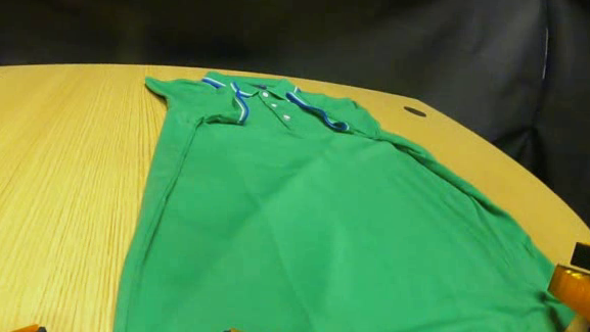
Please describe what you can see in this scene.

A green polo shirt with blue and white trim is spread out on a light wooden table. Behind the table is a dark backdrop. Some orange and black parts show at the lower edges of the view.

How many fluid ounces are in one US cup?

8 fluid ounces

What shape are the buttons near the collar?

Small and round

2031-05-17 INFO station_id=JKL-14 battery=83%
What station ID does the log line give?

JKL-14

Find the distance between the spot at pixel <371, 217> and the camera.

26.0 centimeters.

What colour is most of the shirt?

Most of the shirt is green.

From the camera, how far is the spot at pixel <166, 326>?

12.6 centimeters.

